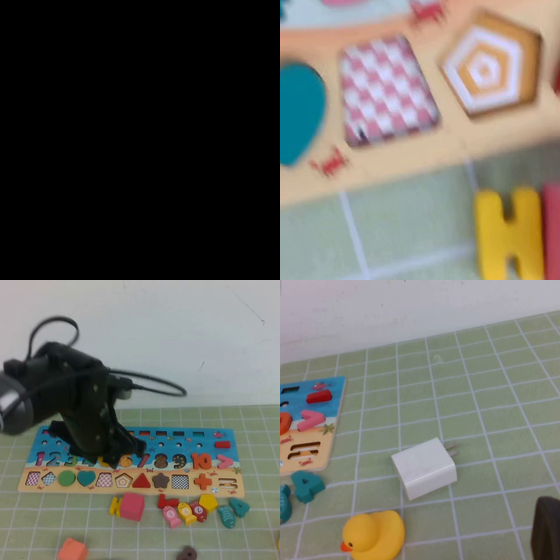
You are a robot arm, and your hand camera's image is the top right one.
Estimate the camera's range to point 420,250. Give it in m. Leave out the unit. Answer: 0.263
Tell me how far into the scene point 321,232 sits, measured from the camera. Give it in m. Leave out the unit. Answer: 0.260
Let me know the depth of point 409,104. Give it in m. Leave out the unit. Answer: 0.258
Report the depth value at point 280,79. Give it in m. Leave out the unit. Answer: 0.248
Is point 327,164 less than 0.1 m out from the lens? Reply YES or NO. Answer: NO
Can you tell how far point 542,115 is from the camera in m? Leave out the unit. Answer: 0.261
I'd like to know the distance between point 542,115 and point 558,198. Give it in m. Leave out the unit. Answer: 0.035
